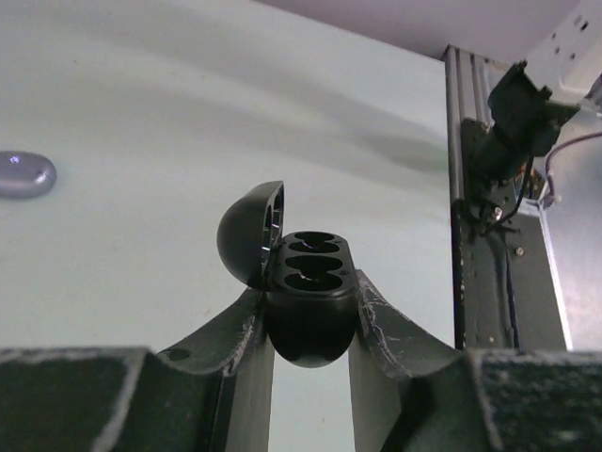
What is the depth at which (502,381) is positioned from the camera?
3.1 cm

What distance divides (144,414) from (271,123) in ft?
1.694

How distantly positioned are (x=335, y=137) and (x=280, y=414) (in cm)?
50.7

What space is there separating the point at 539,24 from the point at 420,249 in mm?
509

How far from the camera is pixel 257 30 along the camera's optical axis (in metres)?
0.641

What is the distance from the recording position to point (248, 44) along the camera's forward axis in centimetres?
61.7

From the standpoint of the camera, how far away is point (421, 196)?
1.662 ft

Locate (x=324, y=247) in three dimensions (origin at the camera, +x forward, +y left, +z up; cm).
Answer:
(12.7, -0.7, -0.7)

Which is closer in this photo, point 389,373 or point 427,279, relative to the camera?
point 389,373

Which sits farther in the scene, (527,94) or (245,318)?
(527,94)

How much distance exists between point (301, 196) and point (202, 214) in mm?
113

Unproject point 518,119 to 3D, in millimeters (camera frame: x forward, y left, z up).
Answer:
(442, -245, 120)

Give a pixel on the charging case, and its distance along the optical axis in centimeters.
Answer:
[313,268], 11.5 centimeters

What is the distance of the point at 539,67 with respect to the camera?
0.417m

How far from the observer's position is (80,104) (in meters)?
0.480

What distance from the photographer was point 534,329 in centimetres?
42.1

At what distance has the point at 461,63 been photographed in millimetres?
709

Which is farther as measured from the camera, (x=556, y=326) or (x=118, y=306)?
(x=556, y=326)
